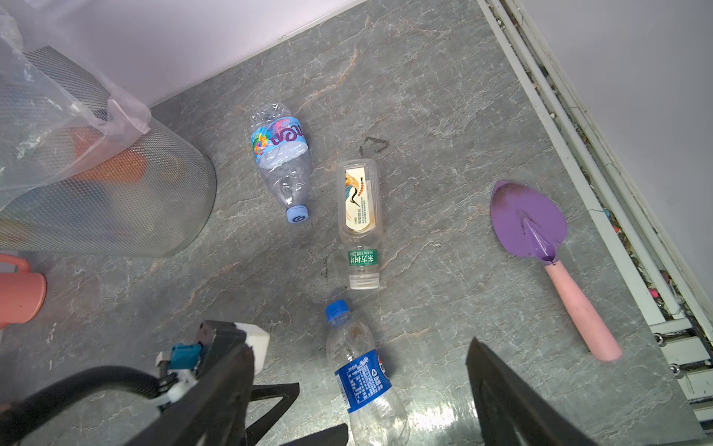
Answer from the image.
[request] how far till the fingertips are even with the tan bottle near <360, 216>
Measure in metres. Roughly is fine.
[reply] 0.23
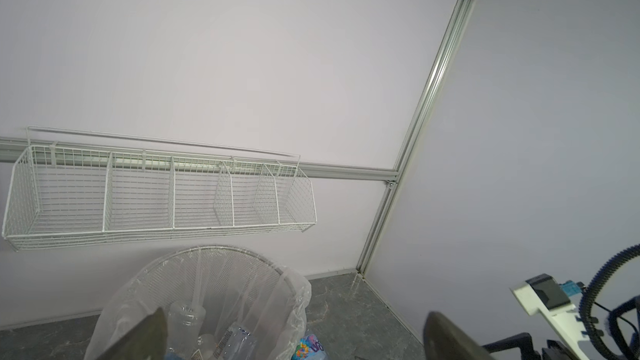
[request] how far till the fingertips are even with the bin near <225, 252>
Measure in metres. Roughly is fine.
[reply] 0.34
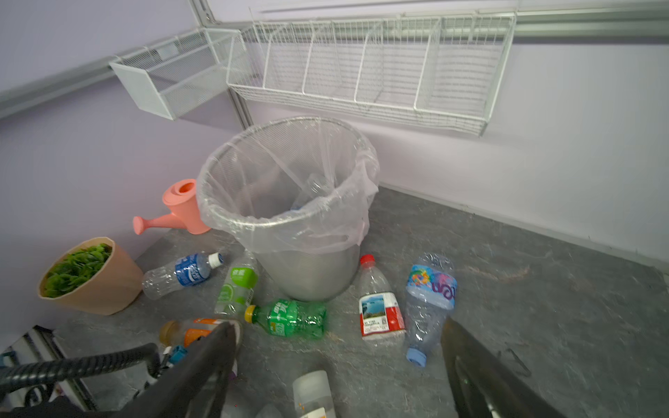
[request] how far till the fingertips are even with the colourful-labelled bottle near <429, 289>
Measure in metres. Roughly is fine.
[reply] 0.27
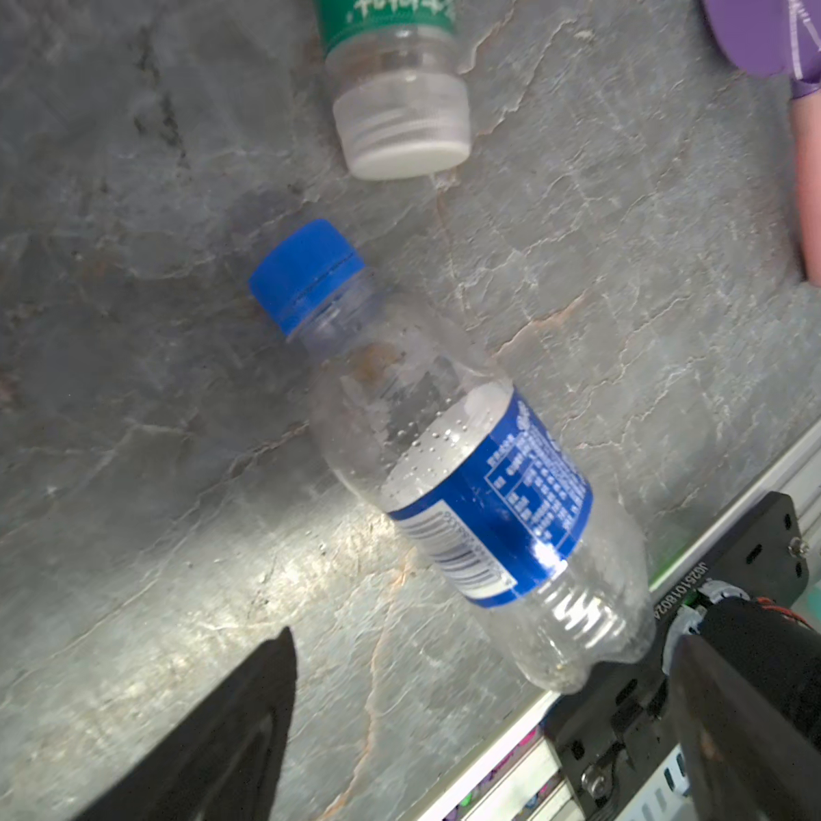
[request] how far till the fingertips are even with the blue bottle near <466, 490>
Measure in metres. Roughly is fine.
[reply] 0.04
